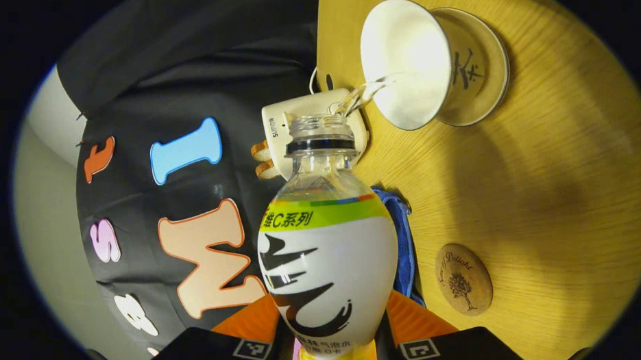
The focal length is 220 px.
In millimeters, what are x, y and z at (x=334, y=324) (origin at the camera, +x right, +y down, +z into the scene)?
(5, 67, 71)

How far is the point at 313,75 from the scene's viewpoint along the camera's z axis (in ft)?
2.23

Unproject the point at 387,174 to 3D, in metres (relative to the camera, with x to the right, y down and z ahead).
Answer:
(0.107, -0.012, 0.339)

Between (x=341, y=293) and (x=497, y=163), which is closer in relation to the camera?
(x=341, y=293)

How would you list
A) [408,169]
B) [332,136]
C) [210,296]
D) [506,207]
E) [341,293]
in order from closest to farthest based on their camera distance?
[341,293], [332,136], [506,207], [408,169], [210,296]

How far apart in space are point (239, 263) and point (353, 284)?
60.6 centimetres

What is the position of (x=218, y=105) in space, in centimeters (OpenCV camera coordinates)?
(-34.7, -29.2, 64.8)

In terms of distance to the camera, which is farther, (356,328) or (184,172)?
(184,172)

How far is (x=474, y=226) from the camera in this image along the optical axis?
0.16 m

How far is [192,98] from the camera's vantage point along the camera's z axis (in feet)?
2.11

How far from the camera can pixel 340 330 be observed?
72mm

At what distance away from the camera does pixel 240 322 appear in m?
0.08

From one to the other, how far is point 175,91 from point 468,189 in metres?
0.93

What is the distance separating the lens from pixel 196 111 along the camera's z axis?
645mm

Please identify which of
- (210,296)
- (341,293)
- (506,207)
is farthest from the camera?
(210,296)

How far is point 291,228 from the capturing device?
0.08 meters

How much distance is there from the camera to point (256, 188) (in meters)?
0.64

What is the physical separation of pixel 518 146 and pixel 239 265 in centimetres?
67.2

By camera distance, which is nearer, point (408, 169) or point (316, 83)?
point (408, 169)

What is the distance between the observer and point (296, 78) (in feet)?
2.27

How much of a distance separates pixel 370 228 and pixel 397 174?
9.64 inches

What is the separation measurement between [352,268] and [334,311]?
0.075ft

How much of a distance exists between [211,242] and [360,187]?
62.9 cm
